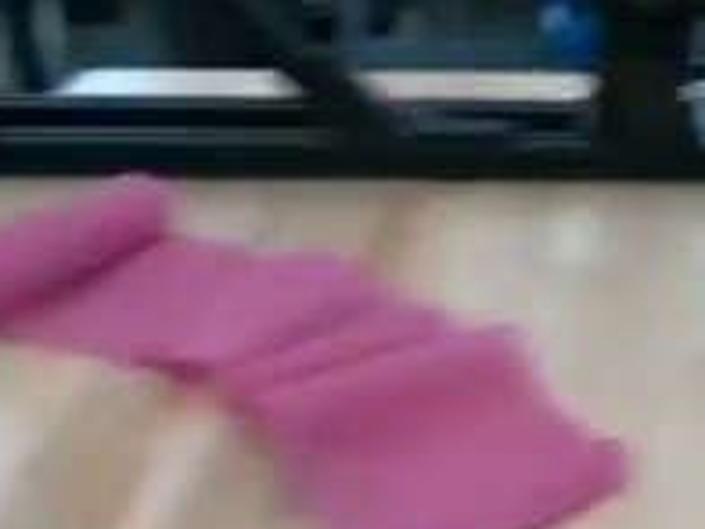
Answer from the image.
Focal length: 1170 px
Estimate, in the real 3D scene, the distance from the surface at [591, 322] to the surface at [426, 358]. 89 mm
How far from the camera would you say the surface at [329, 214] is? 582 mm
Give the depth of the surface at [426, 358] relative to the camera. 412 mm
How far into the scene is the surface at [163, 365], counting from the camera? 454 mm
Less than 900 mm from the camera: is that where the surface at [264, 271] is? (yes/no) yes
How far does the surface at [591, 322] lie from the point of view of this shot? 466 mm
